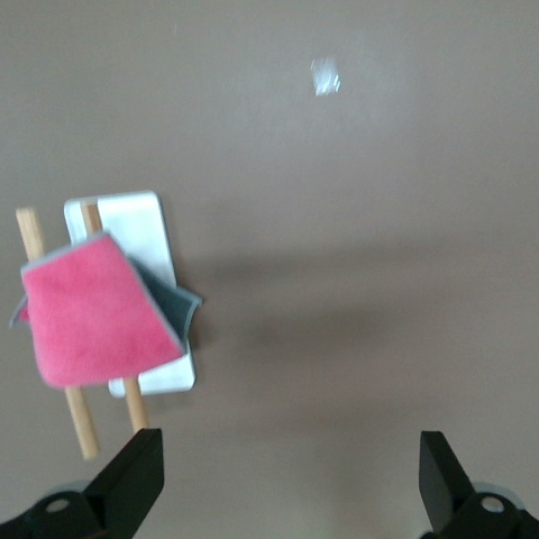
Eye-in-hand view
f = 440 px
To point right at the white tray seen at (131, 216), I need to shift 20.4cm to the left and 9.9cm up.
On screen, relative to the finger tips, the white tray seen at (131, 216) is higher.
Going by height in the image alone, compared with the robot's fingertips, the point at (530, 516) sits lower.
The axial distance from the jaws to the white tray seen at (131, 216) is 33.4cm.
